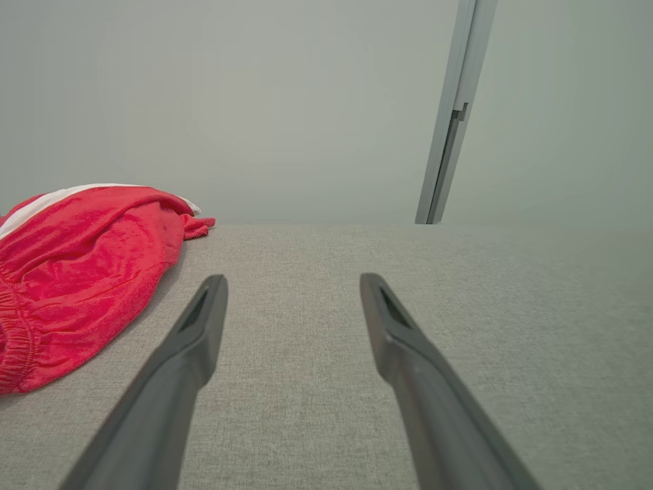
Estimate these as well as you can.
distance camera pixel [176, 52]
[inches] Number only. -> 22.0
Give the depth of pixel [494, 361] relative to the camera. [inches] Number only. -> 9.7
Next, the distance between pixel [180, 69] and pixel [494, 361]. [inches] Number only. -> 25.2
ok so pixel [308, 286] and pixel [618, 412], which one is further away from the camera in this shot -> pixel [308, 286]
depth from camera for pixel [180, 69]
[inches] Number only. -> 22.6
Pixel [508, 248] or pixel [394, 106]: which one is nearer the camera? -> pixel [508, 248]
